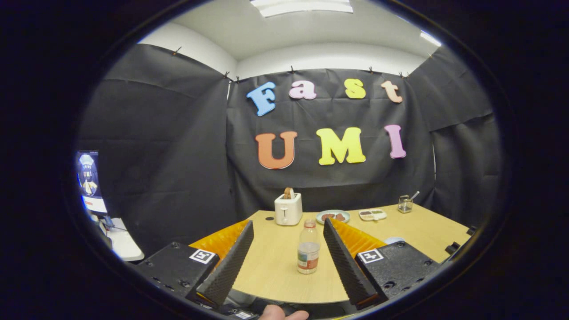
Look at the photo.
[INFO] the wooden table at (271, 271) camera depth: 13.6 inches
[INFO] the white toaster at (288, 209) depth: 28.3 inches
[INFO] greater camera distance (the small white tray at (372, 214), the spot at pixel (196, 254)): the small white tray at (372, 214)
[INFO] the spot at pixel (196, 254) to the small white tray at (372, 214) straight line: 34.4 inches
